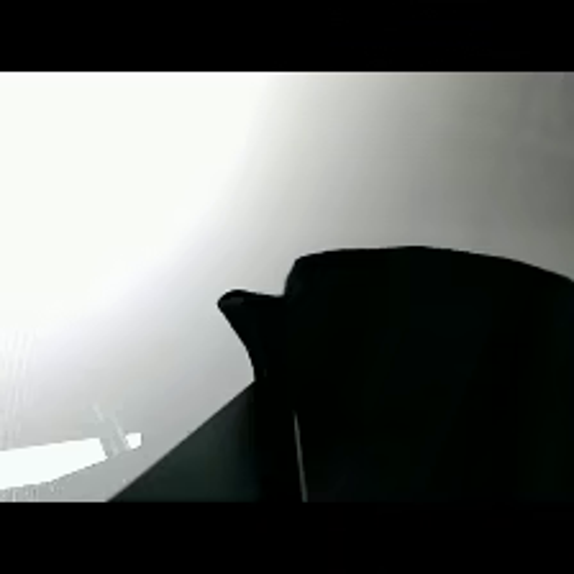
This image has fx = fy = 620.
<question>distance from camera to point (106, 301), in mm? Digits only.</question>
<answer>132</answer>
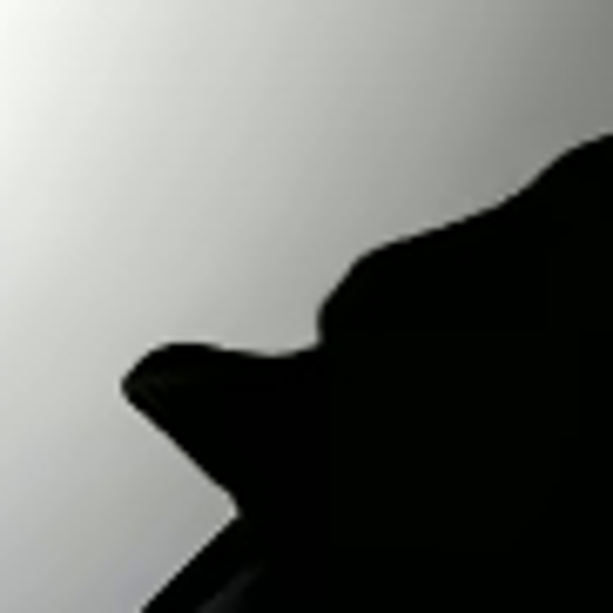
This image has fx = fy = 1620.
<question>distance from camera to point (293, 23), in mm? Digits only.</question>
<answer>213</answer>
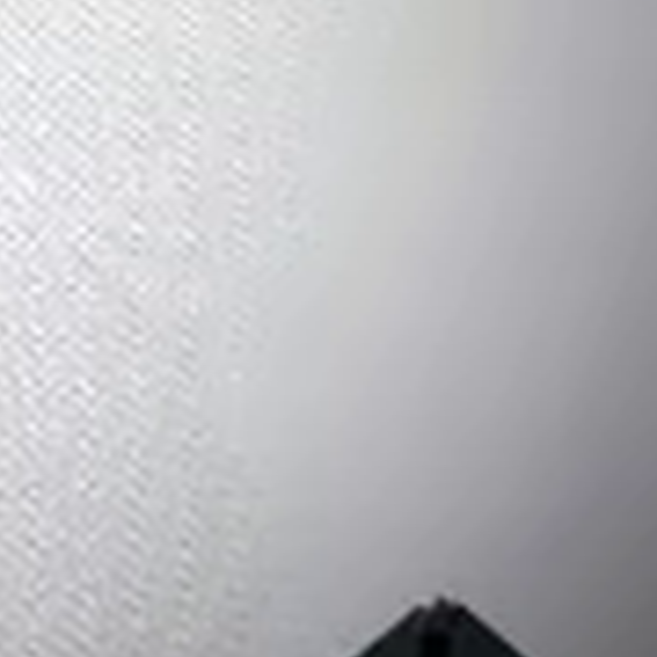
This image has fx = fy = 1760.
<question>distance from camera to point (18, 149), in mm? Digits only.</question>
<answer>261</answer>
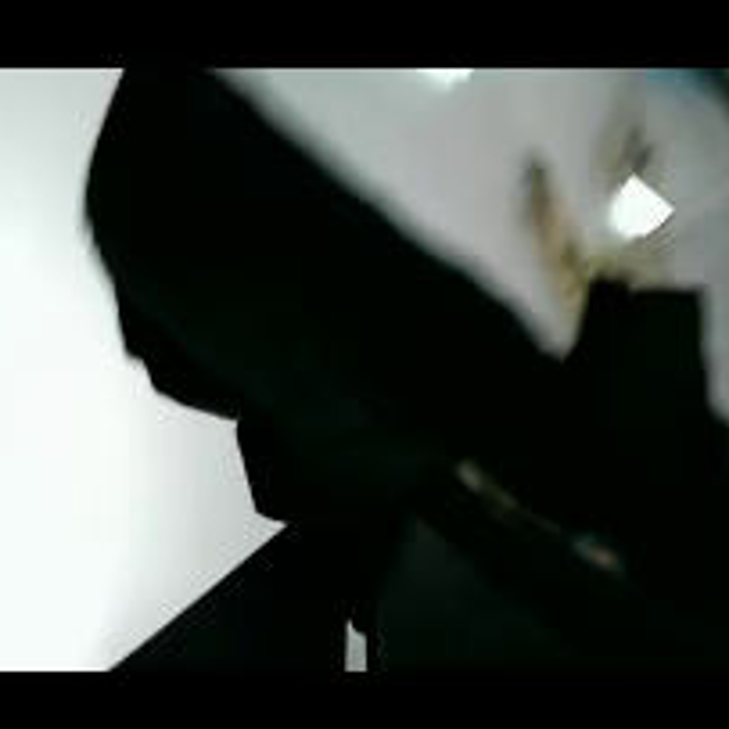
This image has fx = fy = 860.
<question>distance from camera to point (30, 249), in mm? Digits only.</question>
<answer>429</answer>
